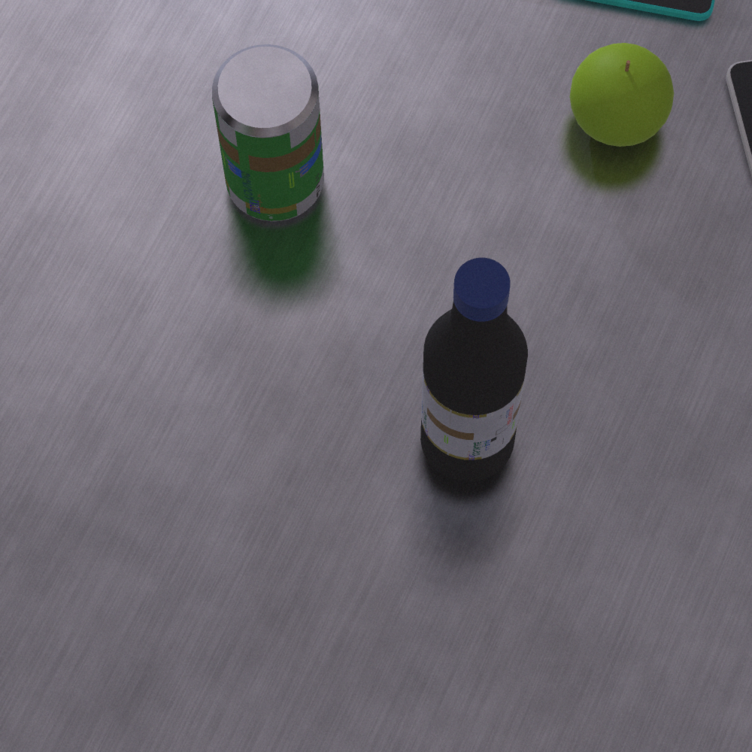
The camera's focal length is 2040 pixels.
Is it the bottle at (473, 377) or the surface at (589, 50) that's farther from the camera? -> surface at (589, 50)
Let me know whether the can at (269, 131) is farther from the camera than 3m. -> No
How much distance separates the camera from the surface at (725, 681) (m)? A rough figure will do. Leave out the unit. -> 1.2
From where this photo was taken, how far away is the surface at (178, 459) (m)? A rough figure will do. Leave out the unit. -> 1.3
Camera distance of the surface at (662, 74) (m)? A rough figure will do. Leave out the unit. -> 1.3
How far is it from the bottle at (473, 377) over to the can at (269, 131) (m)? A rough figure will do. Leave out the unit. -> 0.2
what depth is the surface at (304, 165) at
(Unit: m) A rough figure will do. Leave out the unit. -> 1.3
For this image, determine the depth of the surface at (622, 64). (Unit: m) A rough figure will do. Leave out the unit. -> 1.3
